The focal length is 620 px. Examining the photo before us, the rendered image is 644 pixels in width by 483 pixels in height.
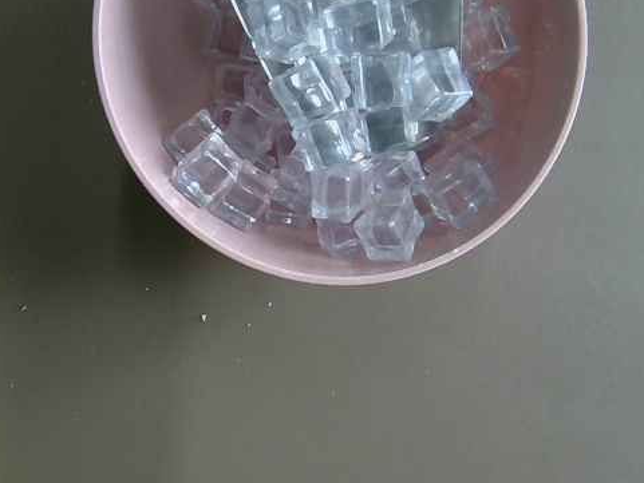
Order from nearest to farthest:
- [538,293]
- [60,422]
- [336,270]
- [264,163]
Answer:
[336,270] < [264,163] < [60,422] < [538,293]

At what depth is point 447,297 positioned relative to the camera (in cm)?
35.9

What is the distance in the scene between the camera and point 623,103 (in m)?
0.368

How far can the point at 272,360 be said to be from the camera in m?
0.350

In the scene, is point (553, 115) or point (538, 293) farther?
point (538, 293)

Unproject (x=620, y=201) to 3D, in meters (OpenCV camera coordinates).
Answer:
(0.172, -0.023, 0.368)

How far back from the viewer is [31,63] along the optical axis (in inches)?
13.24

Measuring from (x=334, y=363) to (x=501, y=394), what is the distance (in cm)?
9.9

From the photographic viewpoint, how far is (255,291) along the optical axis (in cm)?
34.9

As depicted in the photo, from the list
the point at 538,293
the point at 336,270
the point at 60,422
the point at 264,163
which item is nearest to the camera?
the point at 336,270

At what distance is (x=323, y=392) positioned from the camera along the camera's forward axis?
35.3 centimetres

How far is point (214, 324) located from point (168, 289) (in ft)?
0.108

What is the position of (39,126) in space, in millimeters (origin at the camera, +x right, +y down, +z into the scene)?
(-157, -64, 337)

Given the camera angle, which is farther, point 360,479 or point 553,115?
point 360,479

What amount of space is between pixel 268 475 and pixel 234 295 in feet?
0.344

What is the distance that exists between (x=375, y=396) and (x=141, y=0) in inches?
9.47

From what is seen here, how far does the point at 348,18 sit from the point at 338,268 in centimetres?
10.5

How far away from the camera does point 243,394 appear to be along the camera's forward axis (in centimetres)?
34.9

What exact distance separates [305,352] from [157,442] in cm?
9.8

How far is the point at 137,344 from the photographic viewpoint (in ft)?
1.125

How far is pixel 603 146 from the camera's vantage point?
0.367m

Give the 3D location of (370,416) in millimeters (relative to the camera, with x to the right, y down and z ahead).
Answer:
(27, 101, 356)

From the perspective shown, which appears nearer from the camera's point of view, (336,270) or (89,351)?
(336,270)
